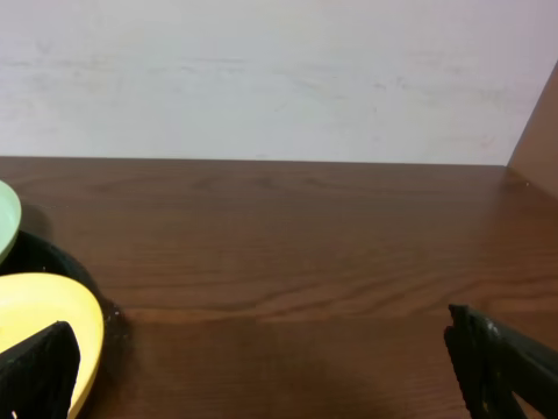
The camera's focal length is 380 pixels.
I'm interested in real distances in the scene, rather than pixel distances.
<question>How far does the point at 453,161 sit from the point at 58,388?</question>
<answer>Close to 73.5 centimetres.</answer>
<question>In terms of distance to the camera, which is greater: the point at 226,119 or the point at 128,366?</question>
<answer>The point at 226,119 is deeper.</answer>
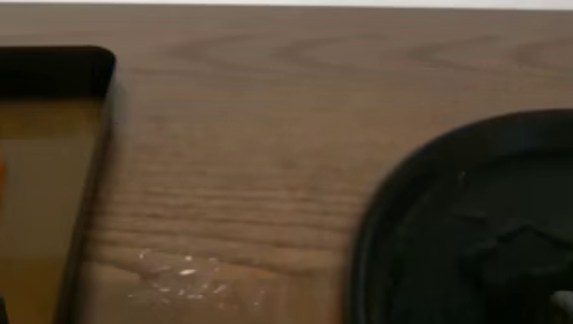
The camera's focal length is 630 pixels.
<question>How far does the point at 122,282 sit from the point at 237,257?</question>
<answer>Close to 5.9 centimetres.</answer>
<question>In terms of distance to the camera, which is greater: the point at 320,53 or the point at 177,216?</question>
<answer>The point at 320,53 is deeper.</answer>
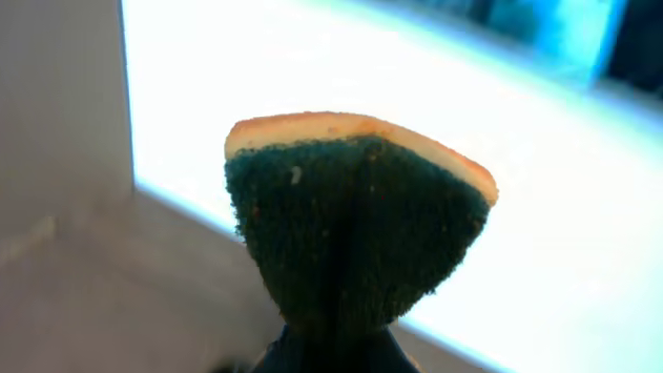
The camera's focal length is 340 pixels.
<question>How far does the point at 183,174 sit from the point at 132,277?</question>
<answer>Close to 16.2 centimetres.</answer>
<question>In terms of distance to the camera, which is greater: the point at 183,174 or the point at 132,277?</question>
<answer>The point at 183,174 is deeper.</answer>
